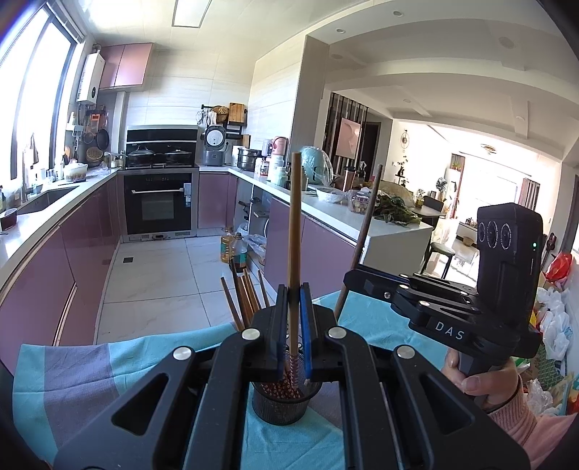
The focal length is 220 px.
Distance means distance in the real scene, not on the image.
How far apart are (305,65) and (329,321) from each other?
2.046 metres

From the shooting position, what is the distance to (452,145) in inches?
150.82

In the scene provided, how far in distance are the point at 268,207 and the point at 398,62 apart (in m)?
2.098

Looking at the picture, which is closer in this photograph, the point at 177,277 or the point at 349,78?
the point at 177,277

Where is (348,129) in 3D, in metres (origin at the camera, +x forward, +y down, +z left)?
(3.322, -1.692, -0.943)

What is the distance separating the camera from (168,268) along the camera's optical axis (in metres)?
1.678

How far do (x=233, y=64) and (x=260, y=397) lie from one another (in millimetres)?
3117

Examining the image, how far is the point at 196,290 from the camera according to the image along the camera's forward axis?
1503 mm

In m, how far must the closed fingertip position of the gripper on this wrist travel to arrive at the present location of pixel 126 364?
0.315

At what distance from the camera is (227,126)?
2441mm

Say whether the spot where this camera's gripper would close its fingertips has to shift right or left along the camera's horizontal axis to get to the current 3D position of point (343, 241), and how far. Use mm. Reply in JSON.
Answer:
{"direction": "right", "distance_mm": 210}

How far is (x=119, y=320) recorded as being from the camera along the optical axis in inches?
39.61

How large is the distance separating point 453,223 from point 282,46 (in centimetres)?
424.8

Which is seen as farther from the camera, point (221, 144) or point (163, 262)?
point (221, 144)

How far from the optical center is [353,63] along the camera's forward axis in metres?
2.062

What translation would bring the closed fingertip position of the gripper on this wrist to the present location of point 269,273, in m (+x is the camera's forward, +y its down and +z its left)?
(1.464, 0.266, 0.163)

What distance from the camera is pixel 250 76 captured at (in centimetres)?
235.1

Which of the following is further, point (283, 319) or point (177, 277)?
point (177, 277)

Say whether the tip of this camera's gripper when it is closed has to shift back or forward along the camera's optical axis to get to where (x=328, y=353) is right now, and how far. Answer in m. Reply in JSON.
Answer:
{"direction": "back", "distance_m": 0.063}

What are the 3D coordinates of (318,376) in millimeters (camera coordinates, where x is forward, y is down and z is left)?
(61, 47, -9)

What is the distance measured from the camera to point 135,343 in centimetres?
26.4

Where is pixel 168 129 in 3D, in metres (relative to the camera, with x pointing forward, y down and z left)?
(2.047, -1.155, 1.392)

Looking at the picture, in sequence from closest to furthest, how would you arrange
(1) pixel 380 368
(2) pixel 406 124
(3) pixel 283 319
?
(1) pixel 380 368, (3) pixel 283 319, (2) pixel 406 124

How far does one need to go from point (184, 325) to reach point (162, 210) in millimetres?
1356

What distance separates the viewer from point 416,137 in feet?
13.038

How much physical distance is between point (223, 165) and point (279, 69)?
3.944 ft

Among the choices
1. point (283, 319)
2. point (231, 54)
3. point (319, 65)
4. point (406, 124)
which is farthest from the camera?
point (406, 124)
